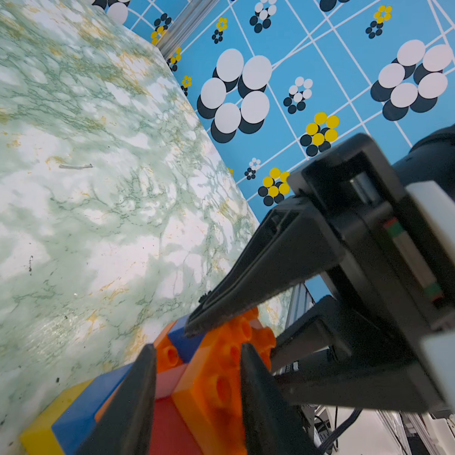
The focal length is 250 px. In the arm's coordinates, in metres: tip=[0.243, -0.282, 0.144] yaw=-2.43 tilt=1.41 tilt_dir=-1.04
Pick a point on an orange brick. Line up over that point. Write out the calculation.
Orange brick: pixel (219, 390)
Where the gripper would land: (90, 399)
Offset right in the picture ≈ 0.008 m
Offset up in the picture ≈ -0.009 m (measured in the arm's xy plane; from this camera angle, the point appears above the landing spot)
Picture right, in the arm's axes = (cos(yaw), sin(yaw)) = (cos(-2.43), sin(-2.43)) = (-0.757, -0.653)
Picture up, in the arm's axes = (-sin(yaw), cos(yaw)) = (0.653, -0.757)
Move = offset right × picture right + offset up × picture up = 0.008 × (-0.757, -0.653) + (-0.009) × (0.653, -0.757) = (-0.012, 0.002) m
New position = tip + move = (0.243, -0.282) + (-0.012, 0.002) = (0.231, -0.280) m
Length of the move = √((-0.012)² + 0.002²) = 0.012 m
Lined up before the move (within 0.02 m)? 0.012 < 0.02, so yes
